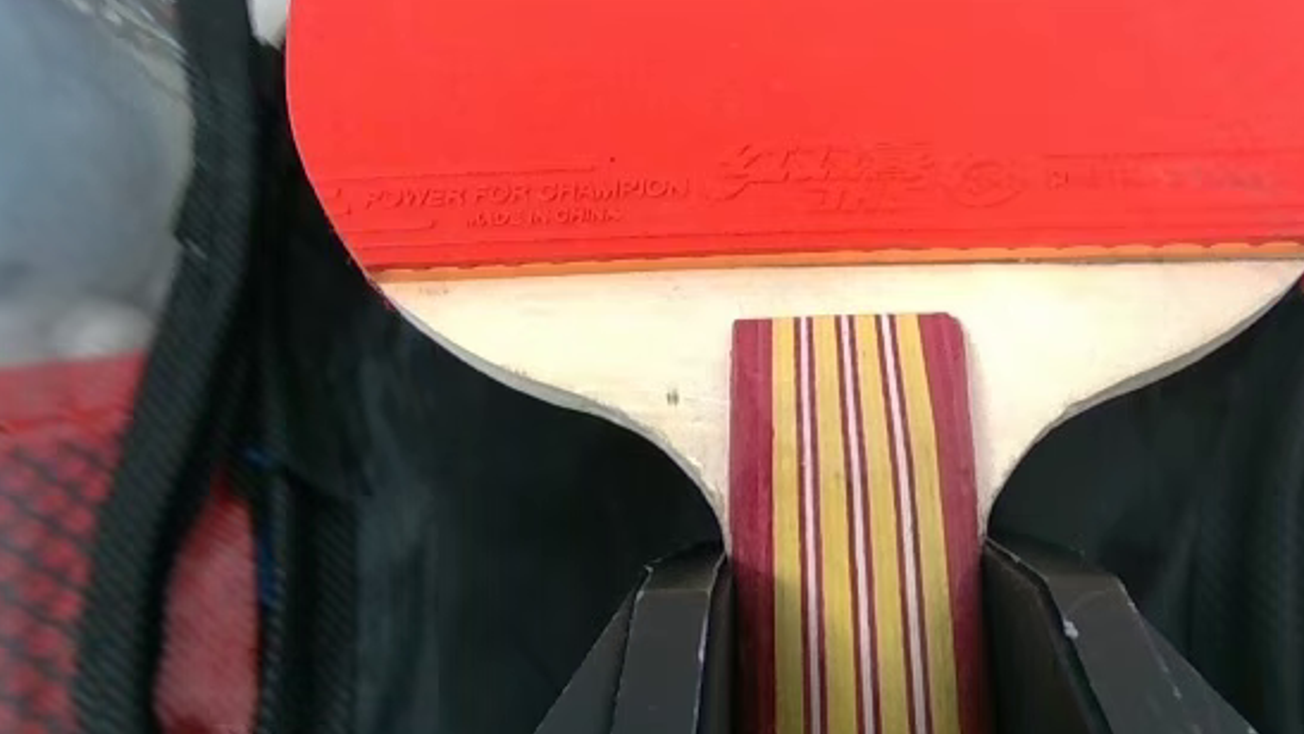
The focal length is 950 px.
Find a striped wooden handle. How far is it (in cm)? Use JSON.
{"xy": [852, 492], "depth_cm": 9.2}
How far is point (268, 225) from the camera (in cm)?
14.2
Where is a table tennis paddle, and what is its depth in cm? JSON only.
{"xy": [826, 184], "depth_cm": 11.2}
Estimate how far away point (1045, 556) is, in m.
0.084
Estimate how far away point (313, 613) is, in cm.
12.3
